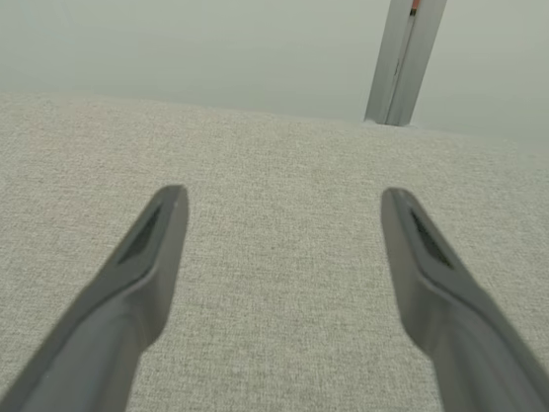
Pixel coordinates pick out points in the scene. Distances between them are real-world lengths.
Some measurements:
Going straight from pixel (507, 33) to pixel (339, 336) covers 63.5 cm.
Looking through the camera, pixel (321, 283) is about 26.8 cm away.
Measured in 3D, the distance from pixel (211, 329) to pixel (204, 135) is 20.2 cm.
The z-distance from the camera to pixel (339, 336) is 24.2 cm.
